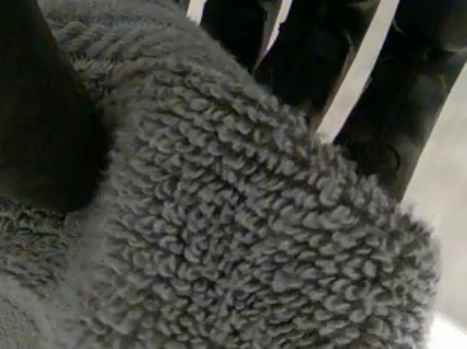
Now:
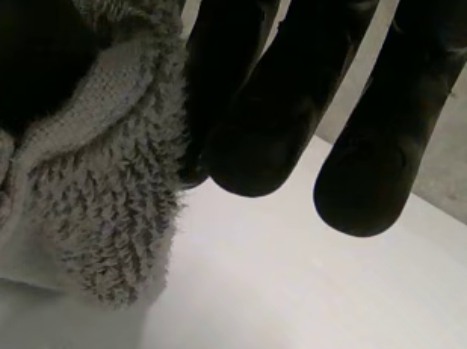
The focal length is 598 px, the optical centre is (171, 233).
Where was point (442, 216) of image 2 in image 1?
out of view
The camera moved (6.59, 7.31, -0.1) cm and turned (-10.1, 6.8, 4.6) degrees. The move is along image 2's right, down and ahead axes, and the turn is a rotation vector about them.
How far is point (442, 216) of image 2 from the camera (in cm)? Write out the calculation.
Same point in image 1: out of view, so can't triangulate
Depth by eye ~ 63.7 cm
